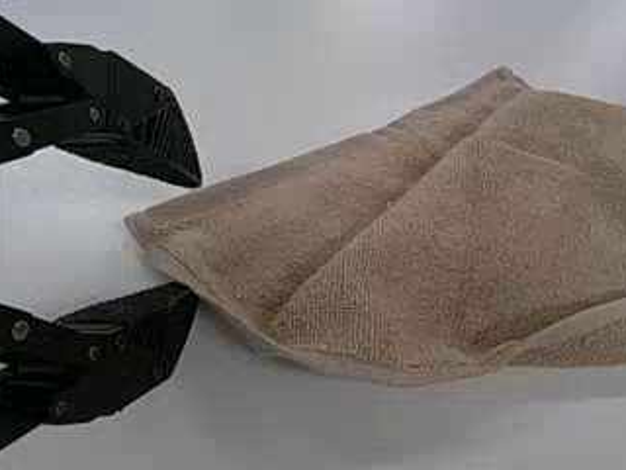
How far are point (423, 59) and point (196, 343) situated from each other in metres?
0.284

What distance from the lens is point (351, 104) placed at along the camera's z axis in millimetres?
297

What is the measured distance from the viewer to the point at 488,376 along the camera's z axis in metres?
0.204

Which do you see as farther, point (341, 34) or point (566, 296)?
point (341, 34)

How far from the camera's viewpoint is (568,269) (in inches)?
9.23

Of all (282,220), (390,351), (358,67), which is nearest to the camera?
(390,351)

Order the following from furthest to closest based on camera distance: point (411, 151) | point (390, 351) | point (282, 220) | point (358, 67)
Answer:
point (358, 67) > point (411, 151) > point (282, 220) > point (390, 351)

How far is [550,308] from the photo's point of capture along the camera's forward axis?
0.722 feet

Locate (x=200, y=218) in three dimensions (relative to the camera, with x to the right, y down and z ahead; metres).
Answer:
(-0.058, -0.009, 0.226)

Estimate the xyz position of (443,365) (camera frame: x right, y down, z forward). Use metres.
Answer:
(0.061, 0.061, 0.193)

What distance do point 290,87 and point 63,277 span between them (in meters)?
0.184

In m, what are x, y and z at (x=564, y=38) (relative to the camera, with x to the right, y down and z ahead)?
(0.259, -0.203, 0.412)

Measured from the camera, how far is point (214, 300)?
19.4 centimetres

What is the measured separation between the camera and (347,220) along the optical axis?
0.783 ft

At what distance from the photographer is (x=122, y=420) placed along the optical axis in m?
0.172

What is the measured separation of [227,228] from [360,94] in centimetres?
14.9

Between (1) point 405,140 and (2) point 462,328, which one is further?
(1) point 405,140

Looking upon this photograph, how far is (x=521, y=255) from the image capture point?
23.3cm

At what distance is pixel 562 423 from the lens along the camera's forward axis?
19.6 cm

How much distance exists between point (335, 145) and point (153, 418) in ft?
0.593

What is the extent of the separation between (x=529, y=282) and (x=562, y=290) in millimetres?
21

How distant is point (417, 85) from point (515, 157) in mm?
100
